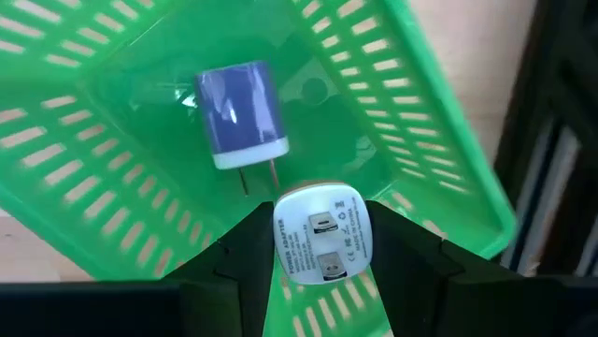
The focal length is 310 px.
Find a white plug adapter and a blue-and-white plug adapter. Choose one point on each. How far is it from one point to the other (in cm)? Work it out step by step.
White plug adapter: pixel (321, 237), depth ~ 9.4 cm
Blue-and-white plug adapter: pixel (237, 111), depth ~ 10.9 cm
Offset in the image plane ~ 5.0 cm
Depth offset = 10.9 - 9.4 = 1.5 cm
Total distance = sqrt(offset in the image plane**2 + depth offset**2) = sqrt(5.0**2 + 1.5**2) = 5.2 cm
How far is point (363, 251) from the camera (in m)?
0.095
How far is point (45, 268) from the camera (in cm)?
14.3
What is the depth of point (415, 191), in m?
0.147
